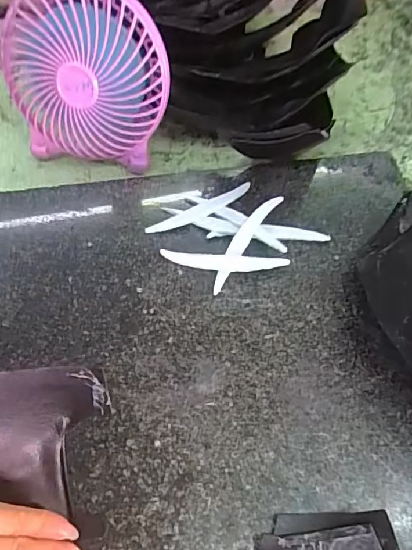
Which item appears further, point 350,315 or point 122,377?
point 350,315

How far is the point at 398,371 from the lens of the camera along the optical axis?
30.5 cm

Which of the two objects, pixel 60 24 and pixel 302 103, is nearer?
pixel 60 24

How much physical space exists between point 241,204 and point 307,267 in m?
0.073

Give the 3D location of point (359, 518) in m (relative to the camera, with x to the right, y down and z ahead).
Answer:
(0.085, 0.135, 0.243)

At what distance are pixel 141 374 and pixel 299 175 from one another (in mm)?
212

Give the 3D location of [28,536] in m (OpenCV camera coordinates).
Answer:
(-0.091, 0.133, 0.211)

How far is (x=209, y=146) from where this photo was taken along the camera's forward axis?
43.7cm

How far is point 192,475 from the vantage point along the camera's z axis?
0.264 m

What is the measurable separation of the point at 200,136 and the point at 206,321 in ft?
0.656

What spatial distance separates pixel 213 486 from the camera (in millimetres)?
262

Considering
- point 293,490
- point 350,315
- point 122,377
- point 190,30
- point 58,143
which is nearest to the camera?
point 293,490

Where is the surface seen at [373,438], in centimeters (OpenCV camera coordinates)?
(10.5, 10.4, 28.3)

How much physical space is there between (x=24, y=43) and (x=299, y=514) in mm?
378

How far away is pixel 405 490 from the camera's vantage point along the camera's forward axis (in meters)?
0.268

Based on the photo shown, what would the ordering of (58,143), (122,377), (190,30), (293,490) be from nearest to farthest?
(293,490)
(122,377)
(58,143)
(190,30)

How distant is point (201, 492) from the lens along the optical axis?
0.853ft

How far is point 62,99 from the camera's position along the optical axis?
35.9cm

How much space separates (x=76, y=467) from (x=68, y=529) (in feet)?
0.126

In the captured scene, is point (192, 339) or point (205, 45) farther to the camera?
point (205, 45)

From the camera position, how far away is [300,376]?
0.300 meters

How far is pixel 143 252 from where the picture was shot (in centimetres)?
34.1

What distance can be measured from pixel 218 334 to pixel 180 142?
210 millimetres
